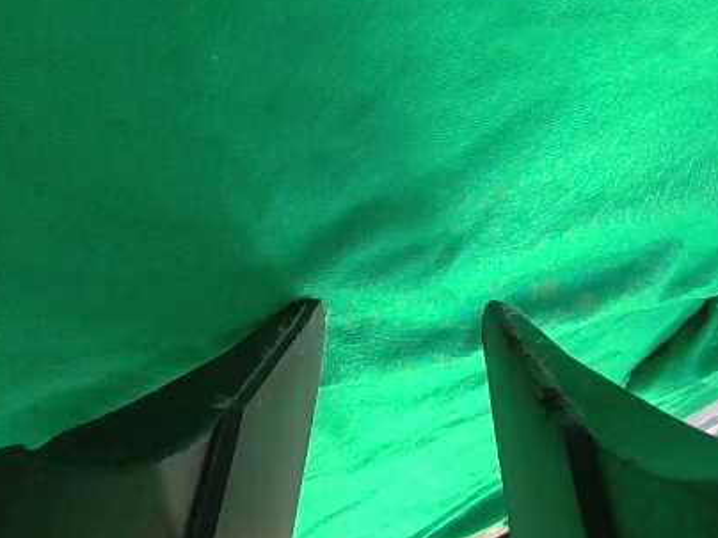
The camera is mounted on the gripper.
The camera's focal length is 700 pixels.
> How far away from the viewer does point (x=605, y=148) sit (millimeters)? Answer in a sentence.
Seen from the camera, point (x=605, y=148) lies at a depth of 163 mm.
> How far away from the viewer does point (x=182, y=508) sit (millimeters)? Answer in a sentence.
Seen from the camera, point (x=182, y=508) lies at a depth of 71 mm.
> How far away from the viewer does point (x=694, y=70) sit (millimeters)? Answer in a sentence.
Seen from the camera, point (x=694, y=70) lies at a depth of 158 mm.
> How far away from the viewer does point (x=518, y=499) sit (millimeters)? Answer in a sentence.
Seen from the camera, point (x=518, y=499) lies at a depth of 115 mm.
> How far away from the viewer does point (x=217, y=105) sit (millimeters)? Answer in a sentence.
Seen from the camera, point (x=217, y=105) lies at a depth of 101 mm.
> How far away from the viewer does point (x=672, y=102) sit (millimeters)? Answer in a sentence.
Seen from the camera, point (x=672, y=102) lies at a depth of 164 mm.
